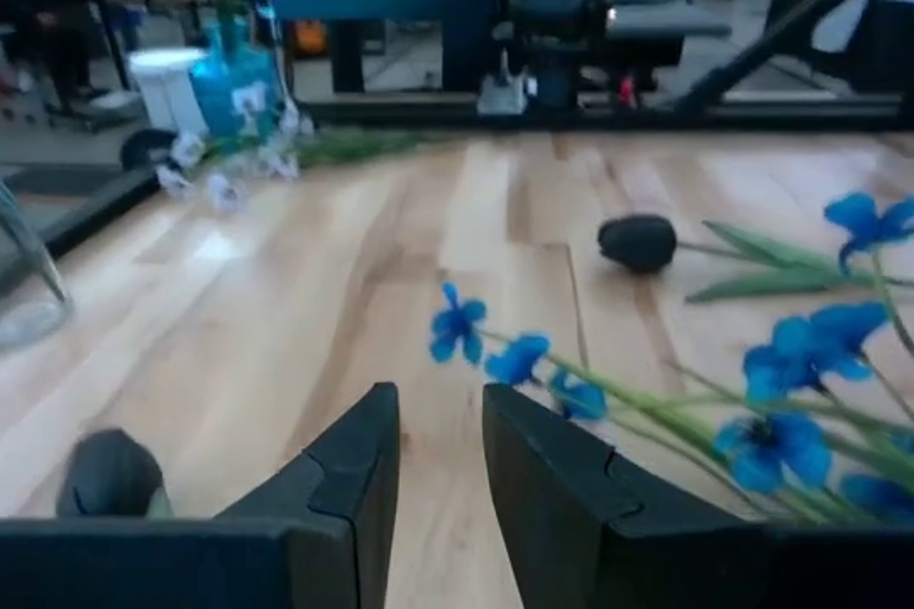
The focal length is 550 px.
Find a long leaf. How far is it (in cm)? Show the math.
Position in the image: (796, 279)
Edge pixels: (707, 288), (838, 276)
Size in pixels = sqrt((838 - 707)^2 + (288 - 276)^2) = 132 px
Actual size: about 7.4 cm
Depth = focal length * actual size / size in pixels = 550 * 7.4 / 132 = 30.8 cm
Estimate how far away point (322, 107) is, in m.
0.661
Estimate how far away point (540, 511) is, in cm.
7.6
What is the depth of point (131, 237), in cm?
42.2
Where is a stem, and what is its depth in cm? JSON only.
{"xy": [879, 264], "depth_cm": 33.1}
